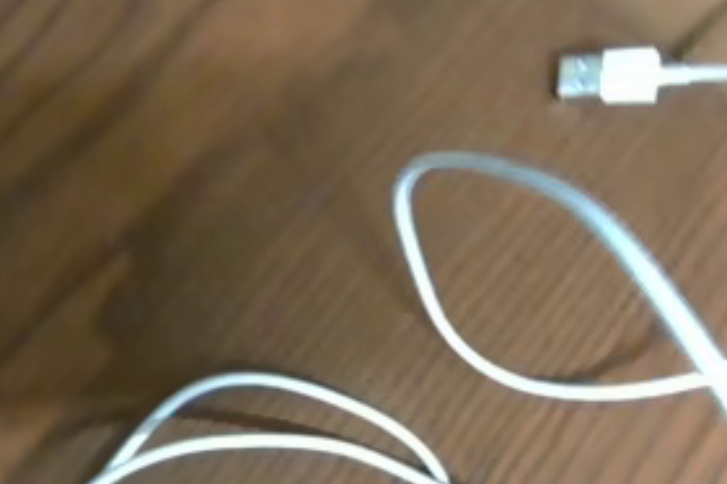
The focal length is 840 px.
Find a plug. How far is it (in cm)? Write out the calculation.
Pixel: (617, 73)
Edge pixels: (557, 75), (663, 75)
Size in the image = 663 − 557 = 106 px
True size ≈ 3.1 cm
Distance from the camera = focal length × true size ÷ size in the image = 840 × 3.1 ÷ 106 = 24.6 cm
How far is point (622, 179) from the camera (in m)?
0.24
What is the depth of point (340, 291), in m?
0.22
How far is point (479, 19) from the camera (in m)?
0.25
